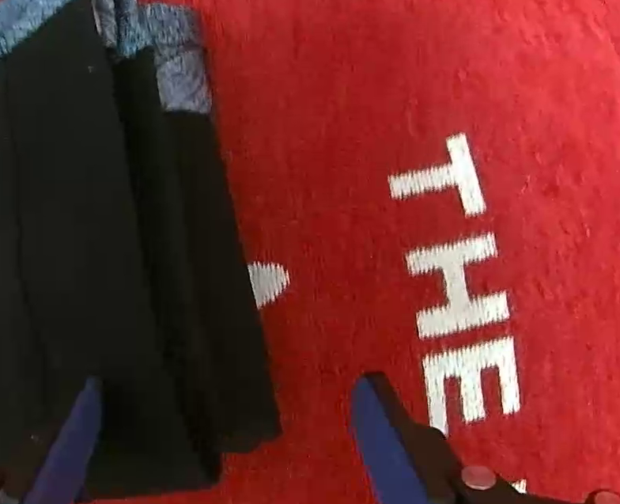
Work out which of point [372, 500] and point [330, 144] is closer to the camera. Point [372, 500].
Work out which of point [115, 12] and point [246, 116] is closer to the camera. Point [115, 12].
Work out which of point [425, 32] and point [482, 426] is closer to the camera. Point [482, 426].
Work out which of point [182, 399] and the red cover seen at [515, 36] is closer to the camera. Point [182, 399].
